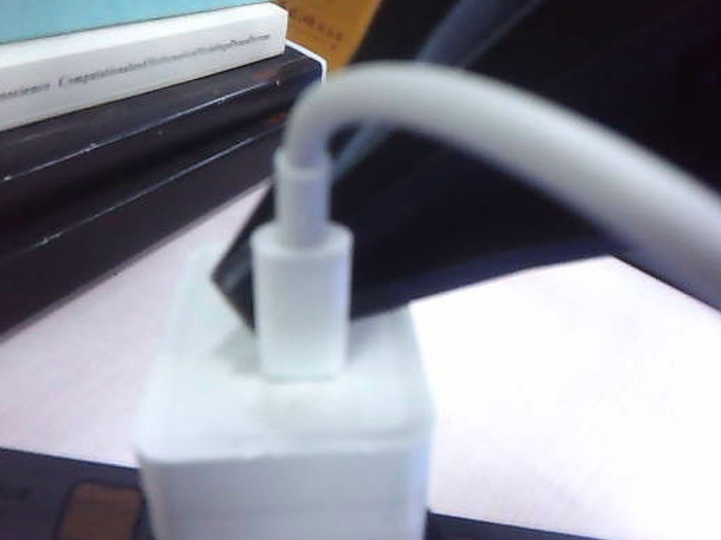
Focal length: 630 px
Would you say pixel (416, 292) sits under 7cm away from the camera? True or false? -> false
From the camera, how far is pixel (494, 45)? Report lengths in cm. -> 7.0cm
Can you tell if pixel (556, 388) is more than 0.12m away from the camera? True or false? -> true
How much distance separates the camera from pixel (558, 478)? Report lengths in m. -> 0.235m
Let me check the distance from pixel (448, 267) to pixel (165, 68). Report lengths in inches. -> 8.9in
